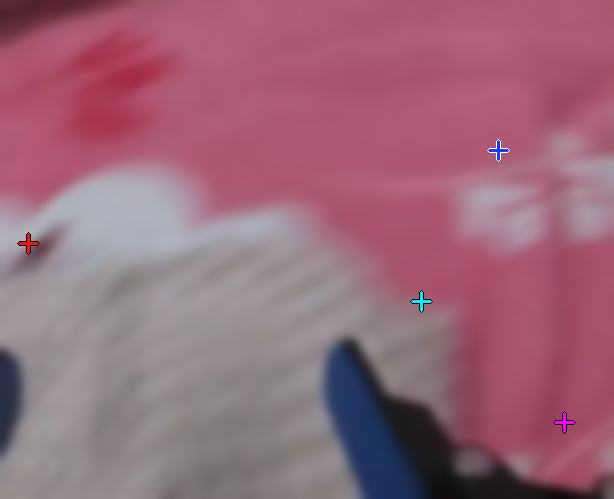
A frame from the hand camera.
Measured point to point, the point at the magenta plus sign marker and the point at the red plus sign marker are 27.5 centimeters apart.
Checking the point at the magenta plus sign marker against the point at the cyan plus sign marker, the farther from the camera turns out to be the point at the cyan plus sign marker.
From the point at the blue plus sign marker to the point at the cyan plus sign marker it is 8.8 centimeters.
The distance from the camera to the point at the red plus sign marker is 27.7 centimeters.
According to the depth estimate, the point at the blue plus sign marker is 24.6 centimeters from the camera.
